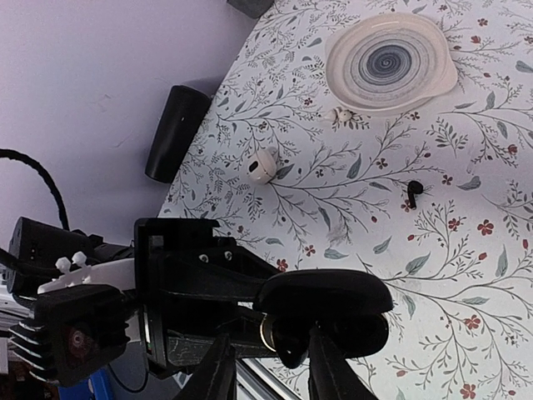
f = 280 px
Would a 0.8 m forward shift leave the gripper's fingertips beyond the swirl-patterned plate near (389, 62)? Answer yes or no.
yes
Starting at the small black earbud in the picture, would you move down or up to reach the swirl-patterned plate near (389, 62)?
up
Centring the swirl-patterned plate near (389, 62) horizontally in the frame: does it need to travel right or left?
left
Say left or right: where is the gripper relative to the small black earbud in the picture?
left
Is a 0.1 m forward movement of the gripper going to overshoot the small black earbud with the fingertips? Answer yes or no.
no
